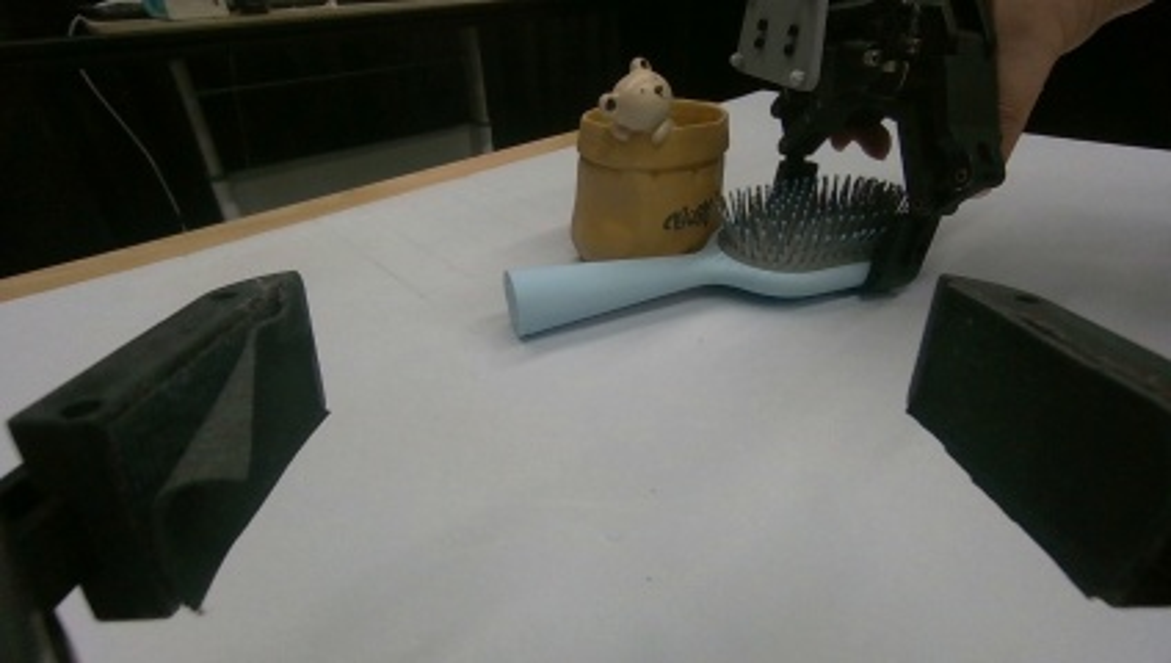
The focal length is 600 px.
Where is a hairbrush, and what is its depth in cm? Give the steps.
Position in the image: (791, 244)
Endpoints: (507, 280), (889, 225)
Size in the image = sqrt((889 - 507)^2 + (280 - 225)^2) = 386 px
Actual size ≈ 18.2 cm
Distance from the camera = focal length * actual size / size in the image = 600 * 18.2 / 386 = 28.3 cm
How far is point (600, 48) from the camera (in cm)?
231.4
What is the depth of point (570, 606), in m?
0.16
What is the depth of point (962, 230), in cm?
36.3
